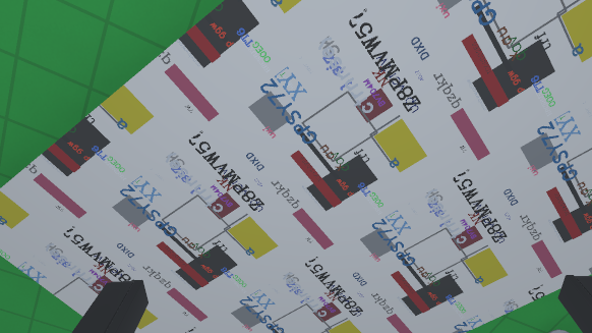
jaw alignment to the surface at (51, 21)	4 inches to the left / 2 inches up
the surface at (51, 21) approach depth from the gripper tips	2 inches
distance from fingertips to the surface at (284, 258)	2 inches
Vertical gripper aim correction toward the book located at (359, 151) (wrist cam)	Up
